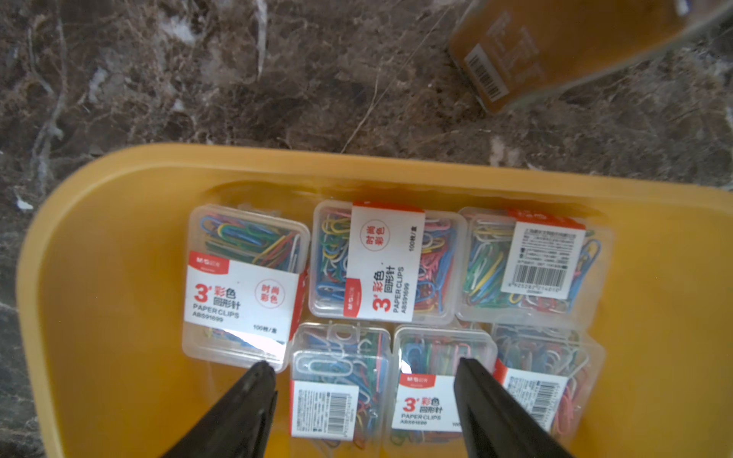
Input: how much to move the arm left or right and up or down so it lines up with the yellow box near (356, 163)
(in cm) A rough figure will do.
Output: Left by 0 centimetres, up by 7 centimetres.
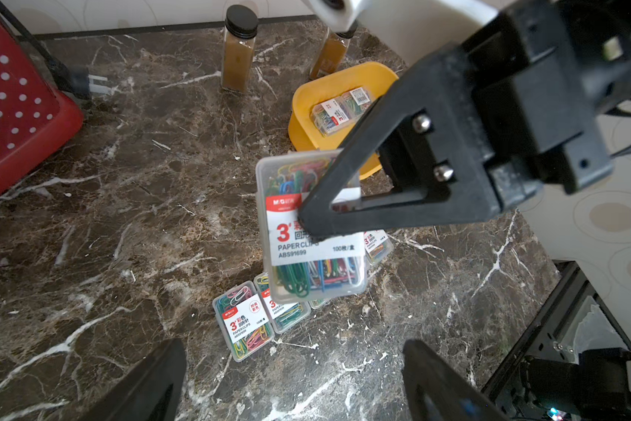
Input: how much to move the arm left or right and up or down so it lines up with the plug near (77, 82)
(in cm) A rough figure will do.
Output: Left by 26 centimetres, up by 8 centimetres.
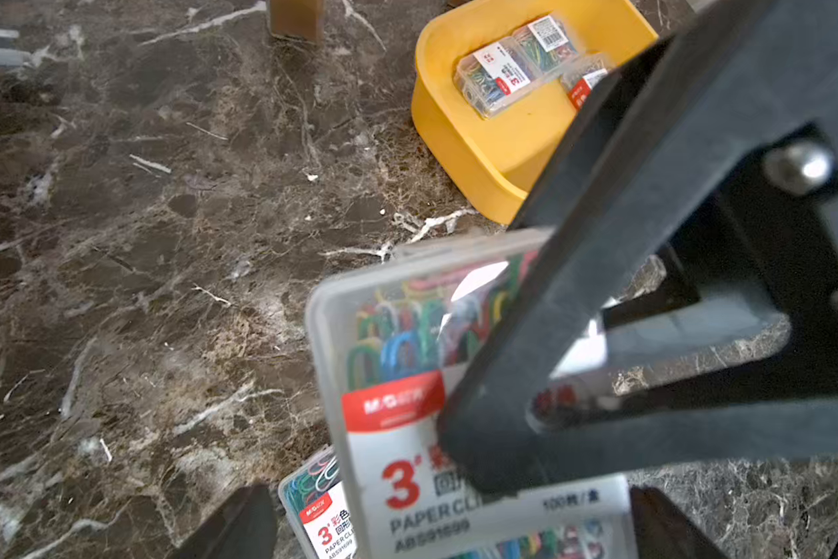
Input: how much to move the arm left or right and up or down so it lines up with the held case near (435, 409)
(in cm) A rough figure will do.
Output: Left by 0 centimetres, up by 3 centimetres.
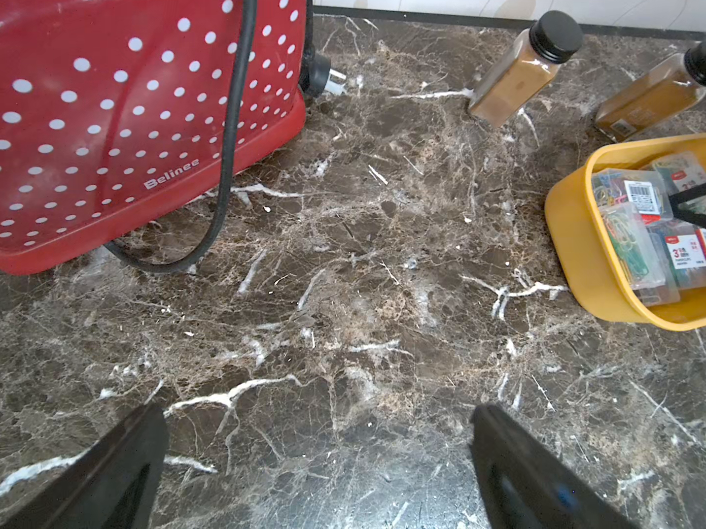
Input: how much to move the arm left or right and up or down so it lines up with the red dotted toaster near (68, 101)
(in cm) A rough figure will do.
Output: Left by 11 centimetres, up by 7 centimetres.
